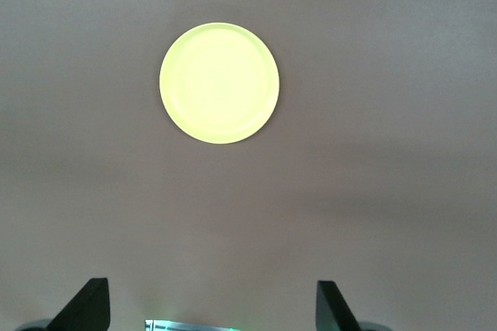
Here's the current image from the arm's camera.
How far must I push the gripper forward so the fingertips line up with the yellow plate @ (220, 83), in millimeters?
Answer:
about 416 millimeters
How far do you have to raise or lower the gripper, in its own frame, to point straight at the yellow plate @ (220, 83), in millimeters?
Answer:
up by 137 millimeters
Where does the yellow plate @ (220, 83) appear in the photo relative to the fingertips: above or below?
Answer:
above
